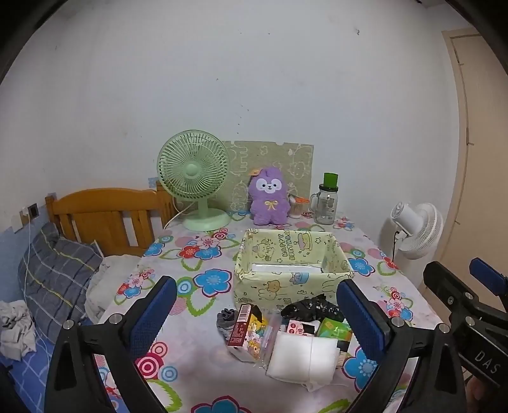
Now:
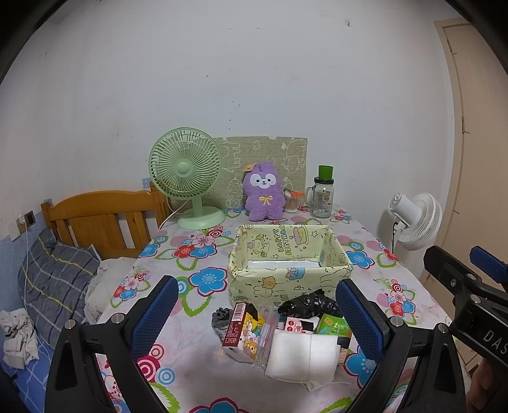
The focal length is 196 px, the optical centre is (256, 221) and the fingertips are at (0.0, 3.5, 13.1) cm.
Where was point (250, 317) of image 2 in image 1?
[255, 318]
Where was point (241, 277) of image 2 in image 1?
[247, 279]
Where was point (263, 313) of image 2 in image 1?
[266, 315]
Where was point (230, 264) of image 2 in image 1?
[237, 267]
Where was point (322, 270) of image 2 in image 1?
[325, 275]
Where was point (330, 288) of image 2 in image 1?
[331, 293]
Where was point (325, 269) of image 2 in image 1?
[328, 275]
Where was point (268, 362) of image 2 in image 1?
[270, 363]
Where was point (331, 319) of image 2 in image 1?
[331, 323]
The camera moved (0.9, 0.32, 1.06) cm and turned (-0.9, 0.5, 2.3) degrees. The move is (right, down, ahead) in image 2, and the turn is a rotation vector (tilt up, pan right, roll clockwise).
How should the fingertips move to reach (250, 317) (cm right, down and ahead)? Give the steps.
Same point in image 1: (255, 318)
Lens distortion: small
Corrected for the turn = (255, 318) rotated by (0.9, -0.5, -2.3) degrees = (257, 314)
Shift in x = 257 - 250 = 7 px, too small to triangulate
Estimated depth: about 23.6 cm
Right of the camera: about -0.8 cm
Down from the camera: about 12.5 cm
From the fingertips = (right, down, depth) - fingertips = (-0.8, 12.5, 23.6) - (0.0, 3.5, 13.1) = (-0.8, 9.0, 10.5) cm
Between the fingers? no
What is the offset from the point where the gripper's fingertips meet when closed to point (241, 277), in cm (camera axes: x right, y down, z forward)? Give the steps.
Same point in image 1: (247, 279)
Lens distortion: small
Corrected for the turn = (247, 279) rotated by (0.9, -0.5, -2.3) degrees = (248, 276)
Shift in x = 248 - 241 = 7 px, too small to triangulate
Estimated depth: about 27.4 cm
Right of the camera: about -2.1 cm
Down from the camera: about 8.0 cm
From the fingertips = (right, down, depth) - fingertips = (-2.1, 8.0, 27.4) - (0.0, 3.5, 13.1) = (-2.1, 4.5, 14.3) cm
Between the fingers? no
